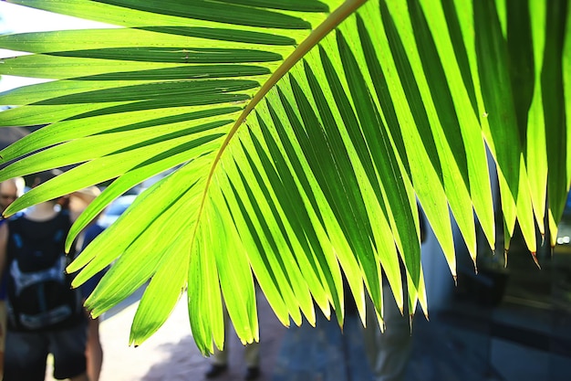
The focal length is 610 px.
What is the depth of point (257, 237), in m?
1.495
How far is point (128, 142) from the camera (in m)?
1.470
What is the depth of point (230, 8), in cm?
141.9
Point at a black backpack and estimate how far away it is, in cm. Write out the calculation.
Location: (40, 275)
Edge pixels: (36, 221), (44, 329)
Size in pixels = √((44 - 36)² + (329 - 221)²) = 108 px
Actual size ≈ 46.0 cm
Distance = focal length · actual size / size in pixels = 610 · 46.0 / 108 = 259.8 cm
